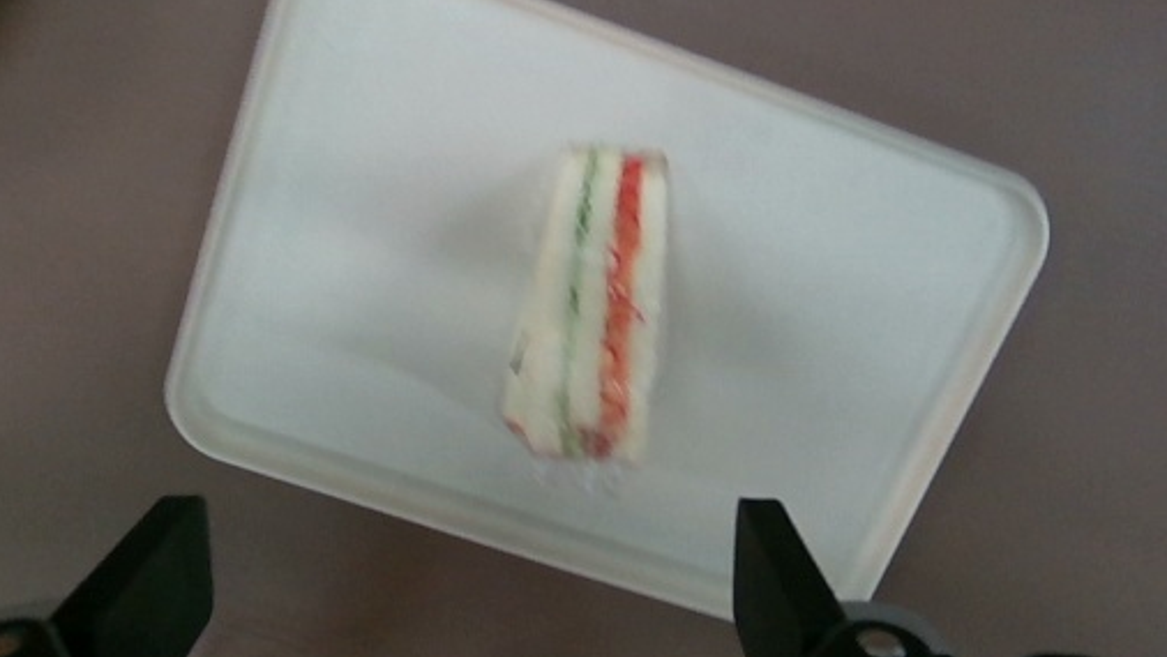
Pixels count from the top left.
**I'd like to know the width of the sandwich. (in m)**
0.060 m

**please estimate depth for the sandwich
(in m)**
0.377 m

